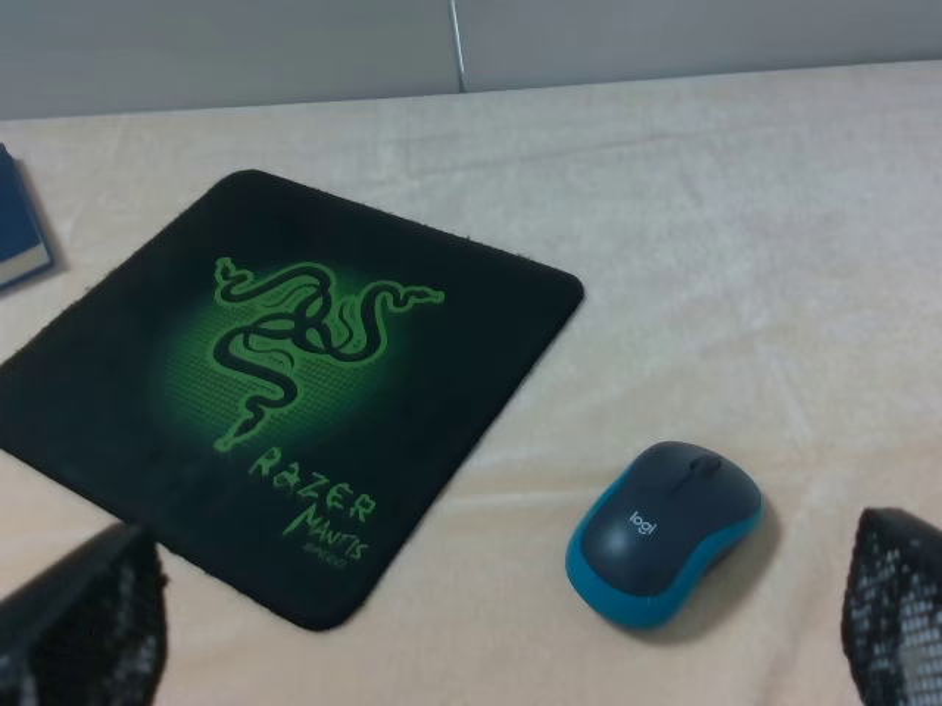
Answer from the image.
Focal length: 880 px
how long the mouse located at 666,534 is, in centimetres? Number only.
9
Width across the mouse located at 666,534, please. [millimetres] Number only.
52
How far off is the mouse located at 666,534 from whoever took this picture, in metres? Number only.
0.37
